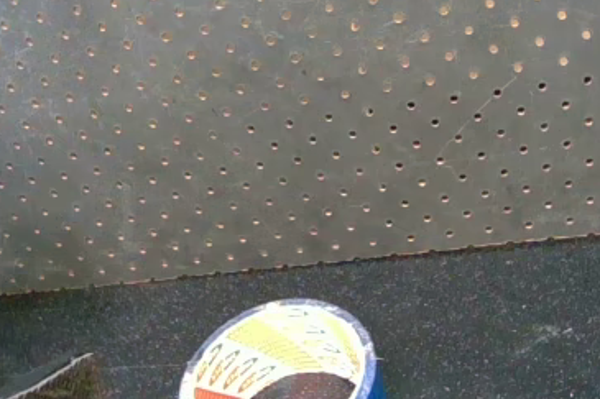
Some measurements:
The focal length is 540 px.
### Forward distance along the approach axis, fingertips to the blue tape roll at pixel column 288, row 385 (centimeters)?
13.4cm.

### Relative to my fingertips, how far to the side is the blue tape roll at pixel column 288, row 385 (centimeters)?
3.8cm left.

